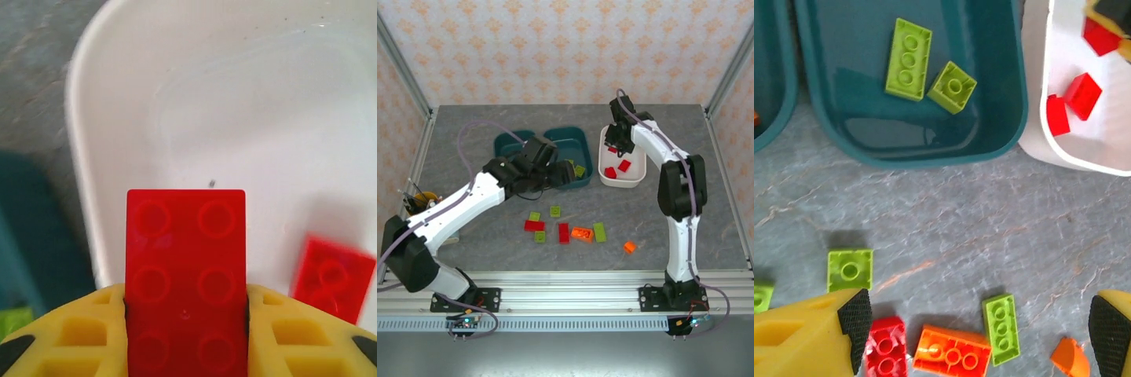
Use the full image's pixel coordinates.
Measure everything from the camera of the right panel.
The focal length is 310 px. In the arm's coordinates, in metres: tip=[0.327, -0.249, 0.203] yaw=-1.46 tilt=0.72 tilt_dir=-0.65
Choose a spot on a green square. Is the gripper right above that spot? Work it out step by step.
Green square: pixel (850, 269)
Where the gripper would land: (866, 240)
Gap right in the image: about -0.014 m
Gap up in the image: about -0.020 m
Image right, in the arm's axes = (cos(yaw), sin(yaw)) = (cos(-1.46), sin(-1.46)) = (0.111, -0.994)
Image up, in the arm's axes = (-sin(yaw), cos(yaw)) = (0.994, 0.111)
Move = gap right * image right + gap up * image up = -0.014 * (0.111, -0.994) + (-0.020) * (0.994, 0.111) = (-0.021, 0.012) m
Target = tip + move = (0.327, -0.249) + (-0.021, 0.012) = (0.306, -0.237) m
Distance to move = sqrt((-0.021)^2 + 0.012^2) = 0.024 m
Lined up (within 0.02 m)? 0.024 >= 0.02, so no
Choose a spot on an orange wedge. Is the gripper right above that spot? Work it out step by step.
Orange wedge: pixel (1071, 357)
Where the gripper would land: (866, 240)
Gap right in the image: about 0.208 m
Gap up in the image: about -0.139 m
Image right, in the arm's axes = (cos(yaw), sin(yaw)) = (cos(-1.46), sin(-1.46)) = (0.111, -0.994)
Image up, in the arm's axes = (-sin(yaw), cos(yaw)) = (0.994, 0.111)
Move = gap right * image right + gap up * image up = 0.208 * (0.111, -0.994) + (-0.139) * (0.994, 0.111) = (-0.115, -0.222) m
Target = tip + move = (0.327, -0.249) + (-0.115, -0.222) = (0.212, -0.471) m
Distance to move = sqrt((-0.115)^2 + (-0.222)^2) = 0.250 m
Lined up (within 0.02 m)? 0.250 >= 0.02, so no
